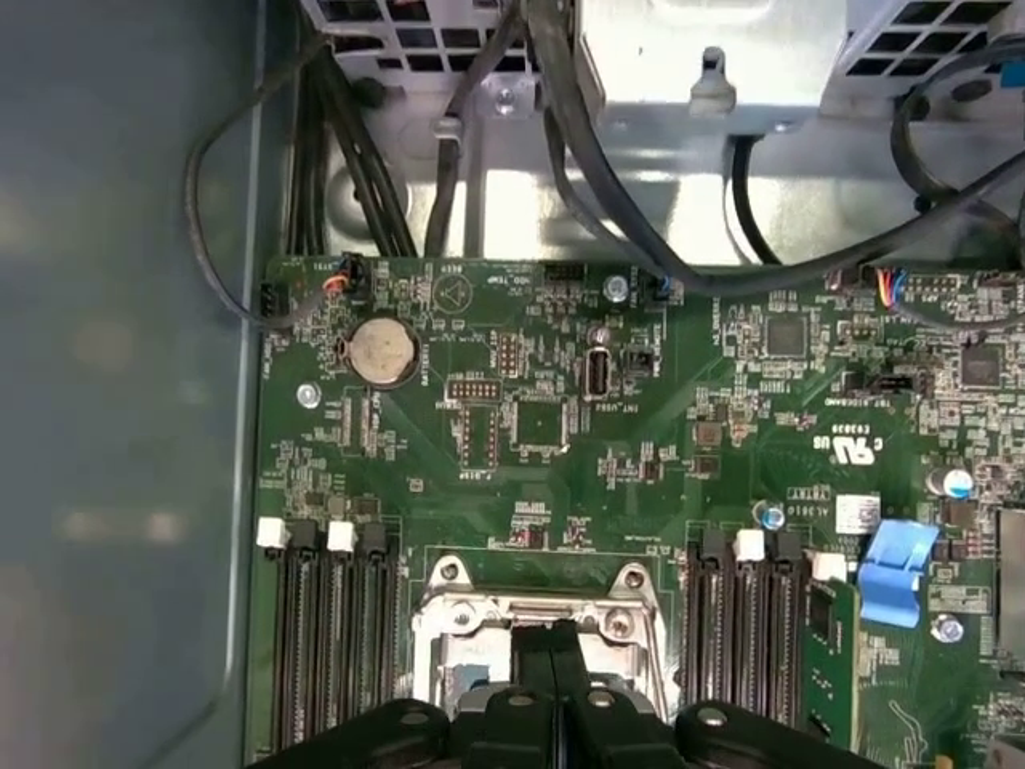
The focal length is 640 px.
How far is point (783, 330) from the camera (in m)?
0.192
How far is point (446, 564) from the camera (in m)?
0.194
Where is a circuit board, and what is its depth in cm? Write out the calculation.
Location: (556, 425)
Edge pixels: (257, 506), (998, 519)
Size in pixels = sqrt((998 - 257)**2 + (519 - 506)**2) = 741 px
Physical size ~ 22.4 cm
Distance from the camera = focal length * physical size / size in pixels = 640 * 22.4 / 741 = 19.3 cm
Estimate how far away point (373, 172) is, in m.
0.210
